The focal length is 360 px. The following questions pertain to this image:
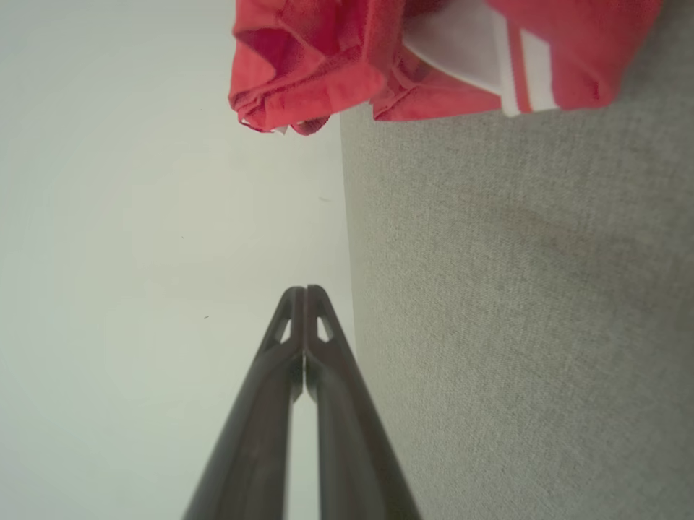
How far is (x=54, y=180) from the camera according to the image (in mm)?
441

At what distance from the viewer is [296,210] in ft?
1.765

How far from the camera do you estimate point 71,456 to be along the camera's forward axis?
1.880ft

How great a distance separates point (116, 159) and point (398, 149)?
41.3 centimetres

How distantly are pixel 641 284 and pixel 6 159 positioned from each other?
2.080 feet

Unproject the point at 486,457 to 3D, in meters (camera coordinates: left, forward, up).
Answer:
(-0.077, 0.200, -0.109)

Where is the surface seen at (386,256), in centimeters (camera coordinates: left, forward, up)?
(-3.4, 31.2, 0.4)

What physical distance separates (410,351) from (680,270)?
0.206m

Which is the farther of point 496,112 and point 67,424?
point 67,424

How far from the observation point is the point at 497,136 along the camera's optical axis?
5.69 inches

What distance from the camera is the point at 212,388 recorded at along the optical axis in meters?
0.596

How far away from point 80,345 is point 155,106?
38.6 centimetres

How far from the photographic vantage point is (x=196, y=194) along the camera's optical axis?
49.6cm

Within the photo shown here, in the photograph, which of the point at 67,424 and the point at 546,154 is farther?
the point at 67,424

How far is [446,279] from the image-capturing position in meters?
0.208

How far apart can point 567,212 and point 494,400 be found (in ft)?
0.347

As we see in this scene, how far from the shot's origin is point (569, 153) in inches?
4.56

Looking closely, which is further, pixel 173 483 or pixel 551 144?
pixel 173 483

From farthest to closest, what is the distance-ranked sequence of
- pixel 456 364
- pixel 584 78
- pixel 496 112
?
pixel 456 364 > pixel 496 112 > pixel 584 78

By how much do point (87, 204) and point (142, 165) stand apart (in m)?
0.097

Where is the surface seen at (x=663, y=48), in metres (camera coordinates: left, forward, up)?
(-0.075, 0.086, 0.051)

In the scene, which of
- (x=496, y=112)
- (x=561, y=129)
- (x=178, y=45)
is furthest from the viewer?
(x=178, y=45)

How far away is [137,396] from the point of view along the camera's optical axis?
1.867 ft
